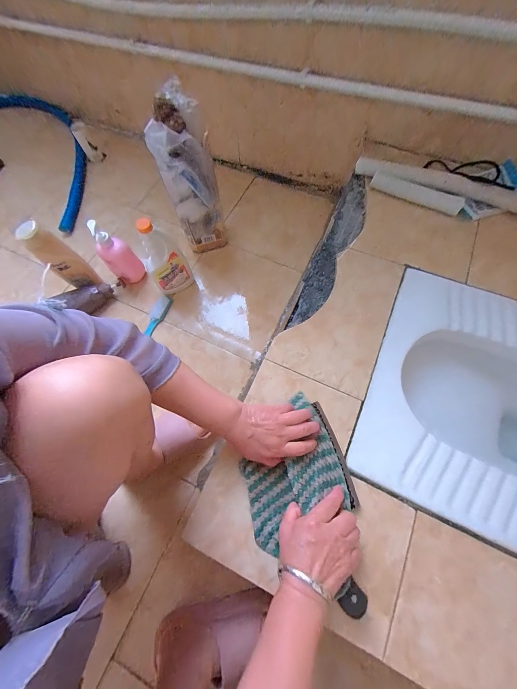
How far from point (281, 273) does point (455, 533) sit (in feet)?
2.073

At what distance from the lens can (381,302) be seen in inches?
18.81

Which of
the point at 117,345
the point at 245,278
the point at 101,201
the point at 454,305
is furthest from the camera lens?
the point at 101,201

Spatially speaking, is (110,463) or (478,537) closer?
(110,463)

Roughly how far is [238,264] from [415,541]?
68.9 centimetres

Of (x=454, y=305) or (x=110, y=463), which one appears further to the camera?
(x=454, y=305)

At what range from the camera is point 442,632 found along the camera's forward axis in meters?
0.315

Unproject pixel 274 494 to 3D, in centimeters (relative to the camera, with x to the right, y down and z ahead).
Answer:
(2.4, 22.2, 37.0)

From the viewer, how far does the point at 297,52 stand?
600mm

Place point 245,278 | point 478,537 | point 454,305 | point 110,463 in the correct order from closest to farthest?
point 110,463, point 478,537, point 454,305, point 245,278

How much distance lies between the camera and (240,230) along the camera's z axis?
0.725m

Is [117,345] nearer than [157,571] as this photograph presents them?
Yes

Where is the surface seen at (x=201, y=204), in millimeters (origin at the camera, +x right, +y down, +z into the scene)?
(-140, -342, 609)

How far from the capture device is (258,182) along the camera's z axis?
813 mm

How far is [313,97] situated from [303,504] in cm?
88.9

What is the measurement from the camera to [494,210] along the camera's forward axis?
1.767 feet

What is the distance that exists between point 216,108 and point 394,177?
49.2cm

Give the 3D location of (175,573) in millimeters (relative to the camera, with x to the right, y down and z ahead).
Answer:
(-163, 449, 489)

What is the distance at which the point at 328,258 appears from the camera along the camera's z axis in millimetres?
532

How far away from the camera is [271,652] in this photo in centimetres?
23.8

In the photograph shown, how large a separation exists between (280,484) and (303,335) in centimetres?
24.8

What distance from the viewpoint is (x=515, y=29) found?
1.370 feet

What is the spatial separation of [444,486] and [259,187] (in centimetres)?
88.9
